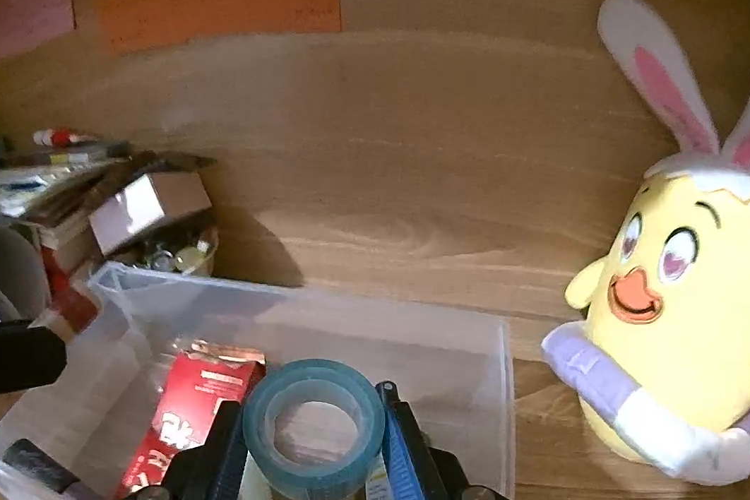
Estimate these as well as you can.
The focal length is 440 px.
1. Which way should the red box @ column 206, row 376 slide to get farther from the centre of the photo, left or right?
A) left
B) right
A)
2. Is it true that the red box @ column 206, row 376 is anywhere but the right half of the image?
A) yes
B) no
A)
